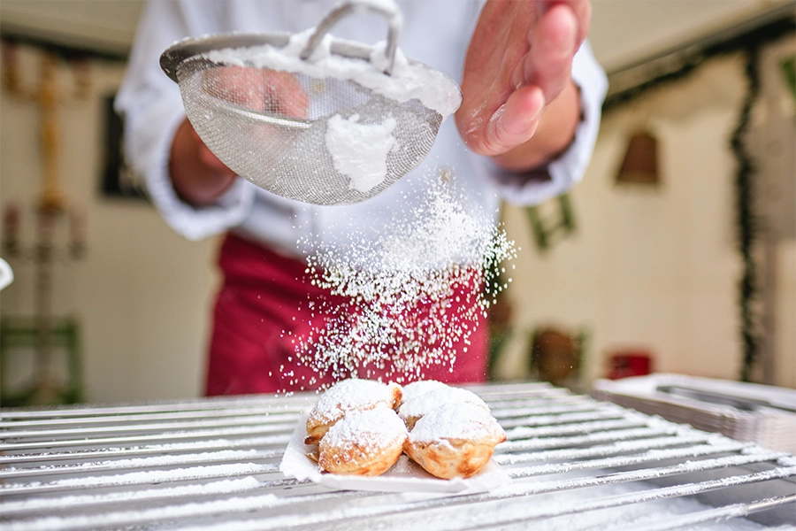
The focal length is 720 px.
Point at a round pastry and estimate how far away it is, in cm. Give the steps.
Pixel: (454, 440)
Opposite edges: (405, 451), (502, 429)
Size in pixels = sqrt((502 - 405)**2 + (451 - 429)**2) = 99 px
Real size ~ 6.2 cm
Distance from the camera = focal length * real size / size in pixels = 720 * 6.2 / 99 = 45.1 cm
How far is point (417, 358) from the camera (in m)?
0.58
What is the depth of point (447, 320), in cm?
57.8
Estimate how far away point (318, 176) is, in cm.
49.0
